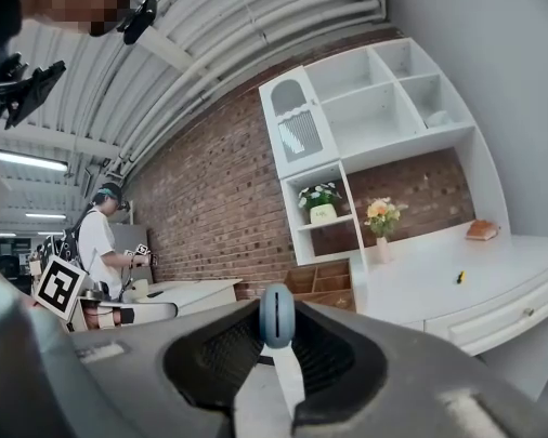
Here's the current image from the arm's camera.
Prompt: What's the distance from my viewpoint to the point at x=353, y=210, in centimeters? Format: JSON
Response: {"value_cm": 62.4}

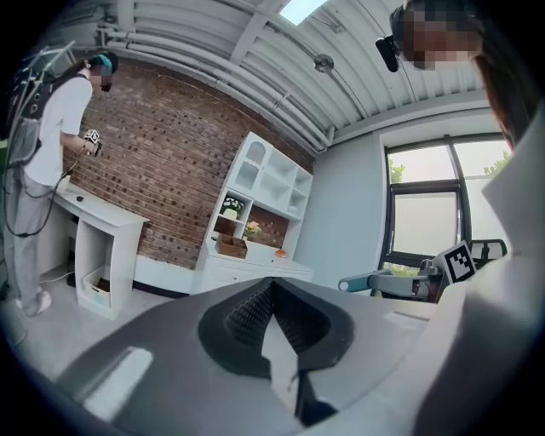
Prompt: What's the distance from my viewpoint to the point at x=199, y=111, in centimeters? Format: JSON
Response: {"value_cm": 115.6}

